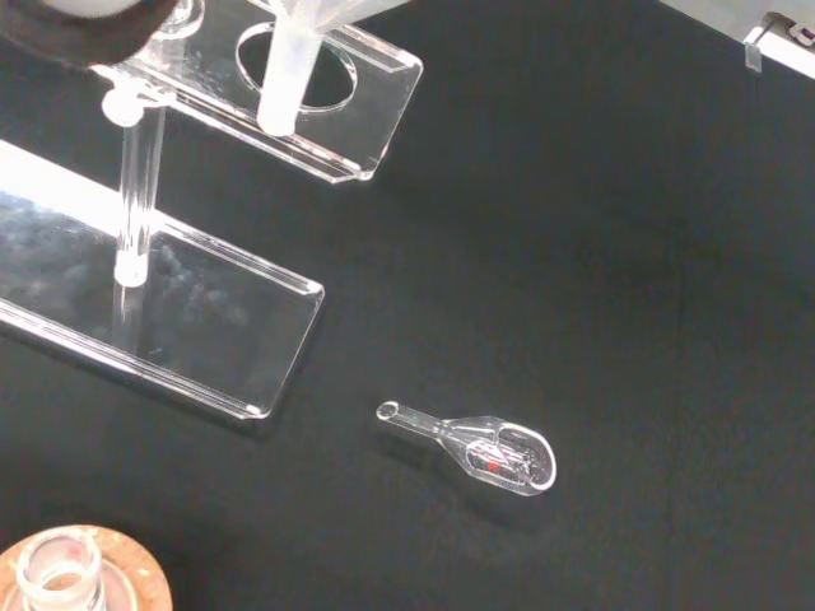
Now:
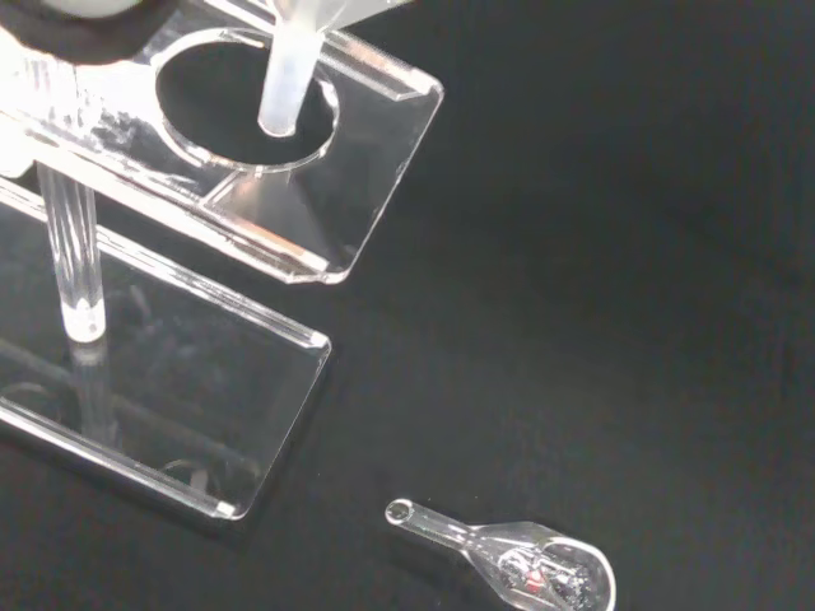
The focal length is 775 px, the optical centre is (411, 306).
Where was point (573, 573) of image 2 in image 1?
[524, 455]
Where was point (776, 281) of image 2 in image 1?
[671, 247]
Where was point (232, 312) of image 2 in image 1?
[242, 267]
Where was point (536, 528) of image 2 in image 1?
[495, 420]
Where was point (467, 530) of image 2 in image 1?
[441, 422]
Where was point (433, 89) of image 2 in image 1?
[416, 64]
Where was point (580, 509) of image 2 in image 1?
[526, 413]
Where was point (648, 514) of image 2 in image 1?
[579, 417]
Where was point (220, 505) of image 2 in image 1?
[249, 407]
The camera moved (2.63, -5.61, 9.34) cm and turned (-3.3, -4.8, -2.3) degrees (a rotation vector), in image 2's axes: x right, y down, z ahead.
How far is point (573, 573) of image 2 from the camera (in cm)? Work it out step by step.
In image 1: (524, 455)
Lens distortion: small
Corrected for the turn = (524, 455) rotated by (3.3, 4.8, 2.3) degrees = (585, 417)
Shift in y = 417 - 573 = -156 px
Pixels from centre = 417 - 306 = 111 px
Depth = (focal length · move down - pixels from centre · move ahead) / shift = (775 · (-5.61) - 111 · 9.34) / (-156) = (-4347.75 - 1036.74) / (-156) = -5384.49 / (-156) = 34.5 cm
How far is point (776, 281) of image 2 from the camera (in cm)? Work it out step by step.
In image 1: (671, 247)
Lens distortion: small
Corrected for the turn = (671, 247) rotated by (3.3, 4.8, 2.3) degrees = (750, 211)
Shift in y = 211 - 281 = -70 px
Pixels from centre = 211 - 306 = -95 px
Depth = (focal length · move down - pixels from centre · move ahead) / shift = (775 · (-5.61) - (-95) · 9.34) / (-70) = (-4347.75 - (-887.3)) / (-70) = -3460.45 / (-70) = 49.4 cm
